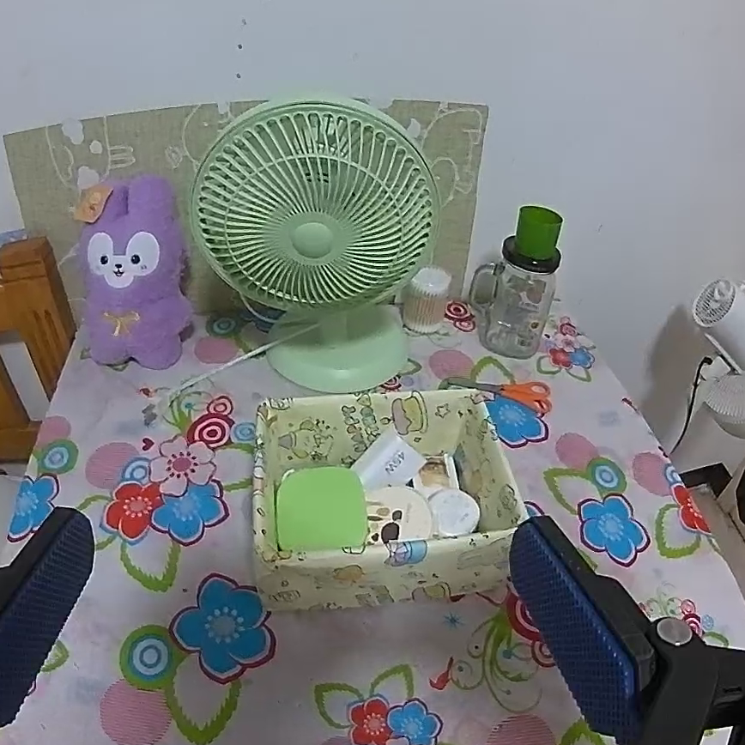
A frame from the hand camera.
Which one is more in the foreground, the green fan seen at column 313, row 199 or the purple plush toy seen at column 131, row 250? green fan
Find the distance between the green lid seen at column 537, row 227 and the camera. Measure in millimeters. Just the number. 539
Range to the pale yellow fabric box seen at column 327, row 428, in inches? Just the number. 18.5
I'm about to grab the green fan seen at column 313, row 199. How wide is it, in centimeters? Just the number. 21.7
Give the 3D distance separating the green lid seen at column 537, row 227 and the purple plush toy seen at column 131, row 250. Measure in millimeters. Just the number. 467
